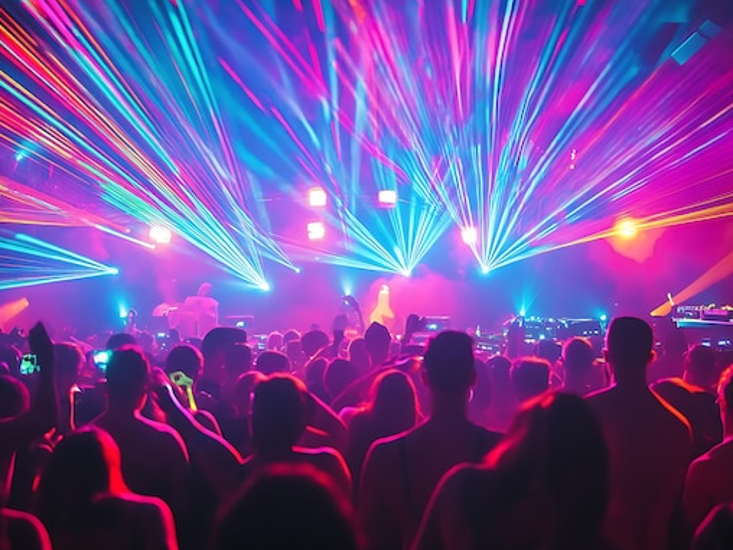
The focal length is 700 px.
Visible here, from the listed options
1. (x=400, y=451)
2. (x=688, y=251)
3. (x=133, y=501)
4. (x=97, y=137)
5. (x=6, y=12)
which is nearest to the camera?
(x=133, y=501)

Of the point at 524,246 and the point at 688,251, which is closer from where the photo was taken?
the point at 688,251

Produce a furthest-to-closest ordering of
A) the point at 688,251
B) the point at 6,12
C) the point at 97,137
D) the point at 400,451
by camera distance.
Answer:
the point at 688,251, the point at 97,137, the point at 6,12, the point at 400,451

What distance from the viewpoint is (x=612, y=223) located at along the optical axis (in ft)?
57.5

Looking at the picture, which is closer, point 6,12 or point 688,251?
point 6,12

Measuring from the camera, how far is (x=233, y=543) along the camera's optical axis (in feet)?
4.55

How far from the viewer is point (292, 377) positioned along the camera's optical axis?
10.4ft

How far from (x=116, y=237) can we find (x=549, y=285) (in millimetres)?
12214

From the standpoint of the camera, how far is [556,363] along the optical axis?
7.66 meters

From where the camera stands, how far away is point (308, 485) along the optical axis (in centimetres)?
143

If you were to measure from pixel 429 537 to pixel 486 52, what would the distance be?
30.9 ft

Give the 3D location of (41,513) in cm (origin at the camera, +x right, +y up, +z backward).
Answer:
(-119, -87, -254)

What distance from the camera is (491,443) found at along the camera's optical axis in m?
3.13

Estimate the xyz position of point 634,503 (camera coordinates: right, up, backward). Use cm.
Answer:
(127, -109, -335)

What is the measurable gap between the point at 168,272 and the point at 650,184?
13.3 meters

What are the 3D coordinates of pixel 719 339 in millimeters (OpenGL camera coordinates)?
(5510, -1014, -11002)

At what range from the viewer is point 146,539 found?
7.96 ft

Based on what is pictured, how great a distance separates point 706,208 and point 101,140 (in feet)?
41.3

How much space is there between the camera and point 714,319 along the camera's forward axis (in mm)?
12196

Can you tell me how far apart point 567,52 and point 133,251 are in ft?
45.4

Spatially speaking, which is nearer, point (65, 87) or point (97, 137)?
point (65, 87)

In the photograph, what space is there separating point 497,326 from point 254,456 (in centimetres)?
1809

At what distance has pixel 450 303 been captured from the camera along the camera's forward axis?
856 inches
